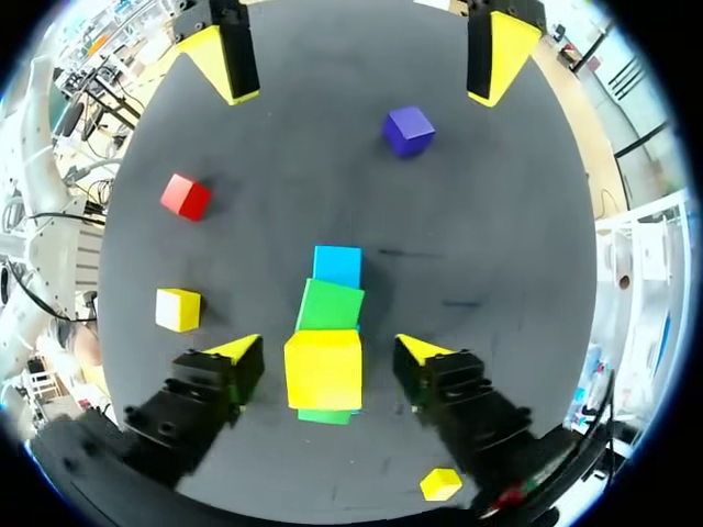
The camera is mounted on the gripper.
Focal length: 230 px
In this photo, does the spot at (190, 237) lie less than 10 centimeters from the point the shot was taken from? Reply YES or NO. Answer: NO
Which lies at the greater depth: the spot at (326, 406) or the spot at (281, 354)? Answer: spot at (281, 354)
what depth is the spot at (365, 133) at
Use cm. Roughly is fine. Digits only. Answer: 18
Find the distance between the spot at (312, 77) and the camera. Use cm. Roughly is fine. Digits only. Answer: 19
